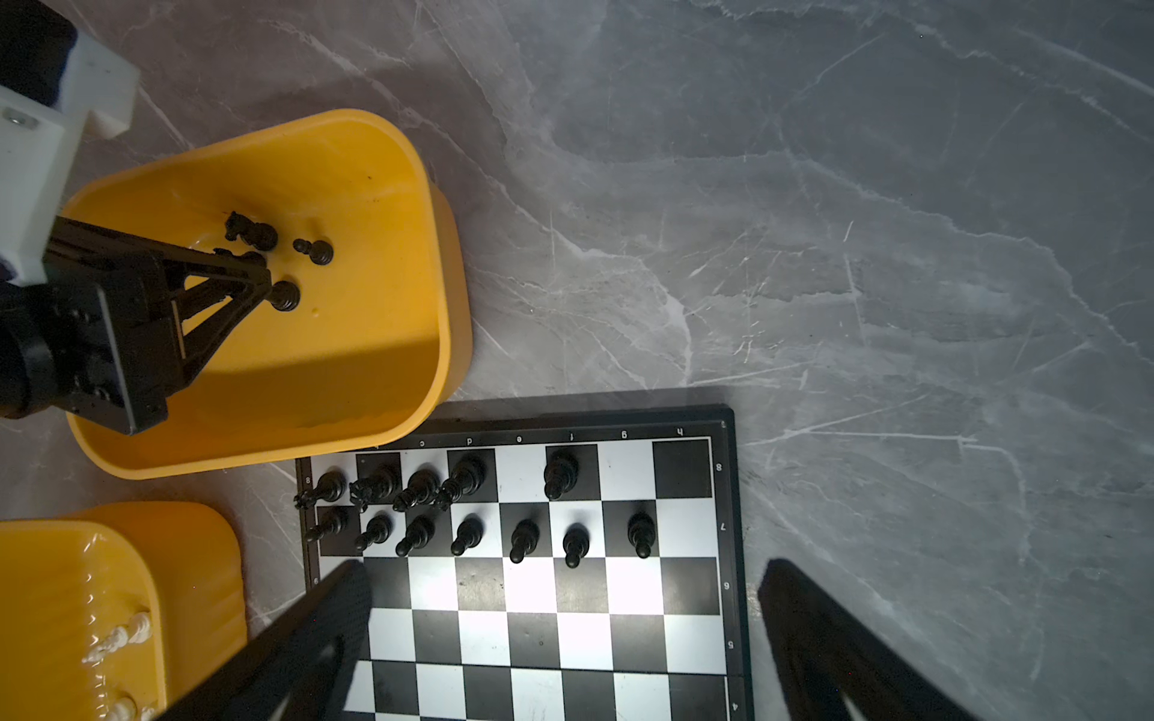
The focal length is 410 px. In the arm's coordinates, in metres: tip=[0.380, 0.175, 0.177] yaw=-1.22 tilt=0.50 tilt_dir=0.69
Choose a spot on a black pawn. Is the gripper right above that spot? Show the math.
Black pawn: at (470, 529)
Spot straight below the gripper: (603, 438)
Gap right in the picture ≈ -0.080 m
Gap up in the picture ≈ -0.053 m
Picture right, in the arm's axes = (cos(yaw), sin(yaw)) = (cos(-1.22), sin(-1.22)) = (0.344, -0.939)
Picture up, in the arm's axes = (-sin(yaw), cos(yaw)) = (0.939, 0.344)
Move = gap right × picture right + gap up × picture up = -0.080 × (0.344, -0.939) + (-0.053) × (0.939, 0.344) = (-0.077, 0.057) m
Goal = tip + move = (0.380, 0.175) + (-0.077, 0.057) = (0.303, 0.232) m
Distance to move = √((-0.077)² + 0.057²) = 0.096 m
Lined up (within 0.02 m)? 0.096 ≥ 0.02, so no
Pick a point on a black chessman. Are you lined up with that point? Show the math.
Black chessman: at (330, 484)
Spot straight below the gripper: (603, 438)
Gap right in the picture ≈ -0.172 m
Gap up in the picture ≈ -0.032 m
Picture right, in the arm's axes = (cos(yaw), sin(yaw)) = (cos(-1.22), sin(-1.22)) = (0.344, -0.939)
Picture up, in the arm's axes = (-sin(yaw), cos(yaw)) = (0.939, 0.344)
Move = gap right × picture right + gap up × picture up = -0.172 × (0.344, -0.939) + (-0.032) × (0.939, 0.344) = (-0.089, 0.150) m
Goal = tip + move = (0.380, 0.175) + (-0.089, 0.150) = (0.291, 0.325) m
Distance to move = √((-0.089)² + 0.150²) = 0.174 m
Lined up (within 0.02 m)? 0.174 ≥ 0.02, so no
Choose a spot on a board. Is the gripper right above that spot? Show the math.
Board: at (619, 637)
Spot straight below the gripper: (603, 438)
Gap right in the picture ≈ 0.010 m
Gap up in the picture ≈ -0.110 m
Picture right, in the arm's axes = (cos(yaw), sin(yaw)) = (cos(-1.22), sin(-1.22)) = (0.344, -0.939)
Picture up, in the arm's axes = (-sin(yaw), cos(yaw)) = (0.939, 0.344)
Move = gap right × picture right + gap up × picture up = 0.010 × (0.344, -0.939) + (-0.110) × (0.939, 0.344) = (-0.100, -0.047) m
Goal = tip + move = (0.380, 0.175) + (-0.100, -0.047) = (0.280, 0.128) m
Distance to move = √((-0.100)² + (-0.047)²) = 0.110 m
Lined up (within 0.02 m)? 0.110 ≥ 0.02, so no
